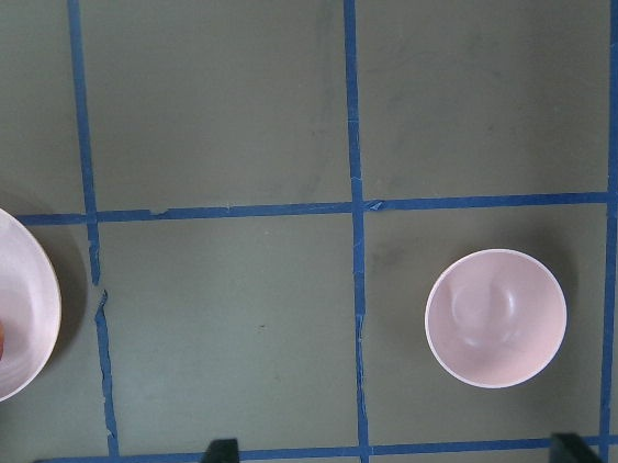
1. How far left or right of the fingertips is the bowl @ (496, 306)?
11.8 cm to the right.
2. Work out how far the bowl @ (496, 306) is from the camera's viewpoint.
47.2 cm.
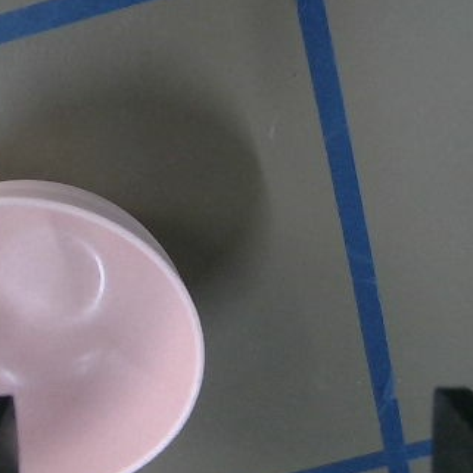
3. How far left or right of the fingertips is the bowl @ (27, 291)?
6.9 cm to the left.
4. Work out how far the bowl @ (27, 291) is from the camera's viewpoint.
27.2 cm.
